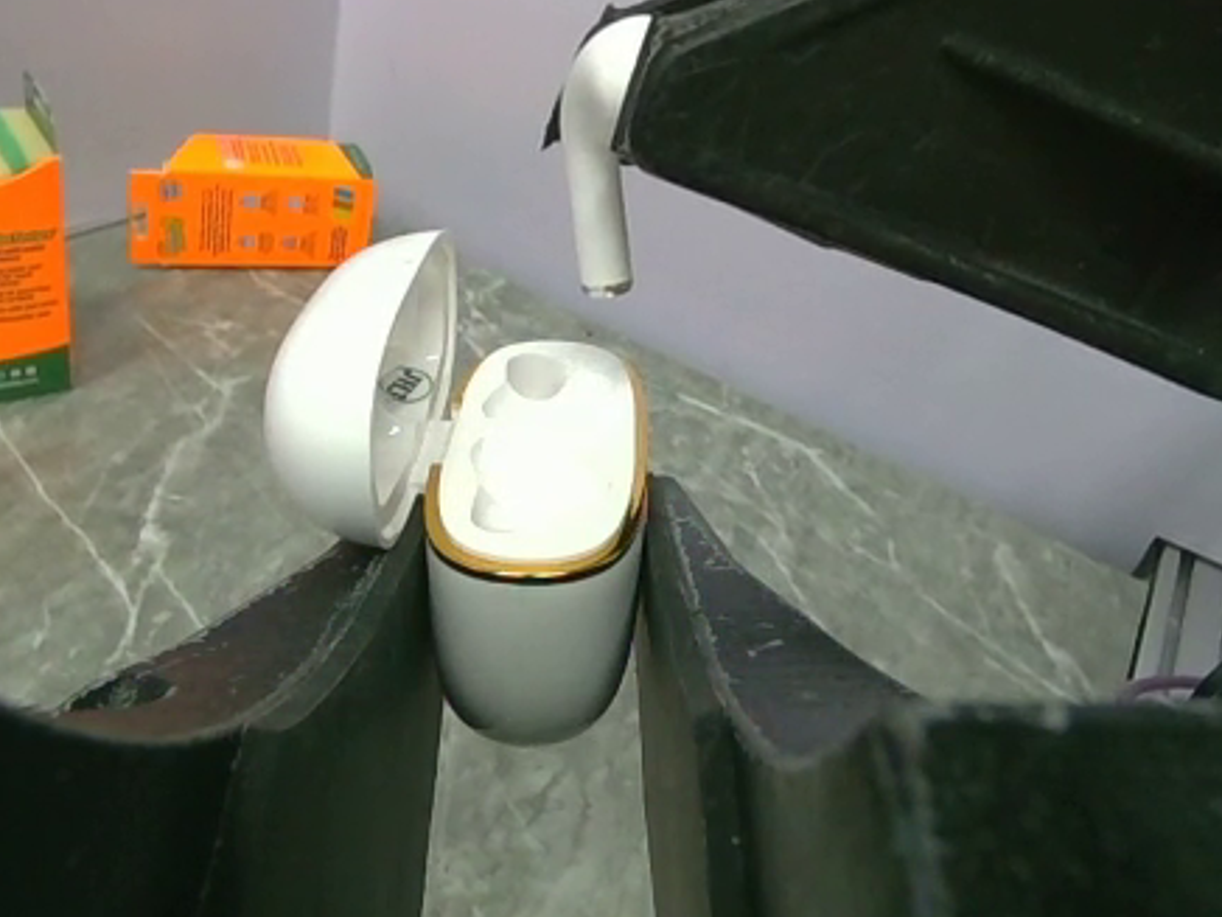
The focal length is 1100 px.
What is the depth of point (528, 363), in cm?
12.9
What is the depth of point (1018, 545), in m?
0.669
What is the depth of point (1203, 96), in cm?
12.2
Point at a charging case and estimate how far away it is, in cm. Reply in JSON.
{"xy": [525, 472], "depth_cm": 11.7}
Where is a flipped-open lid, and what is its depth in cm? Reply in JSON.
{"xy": [362, 365], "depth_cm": 10.6}
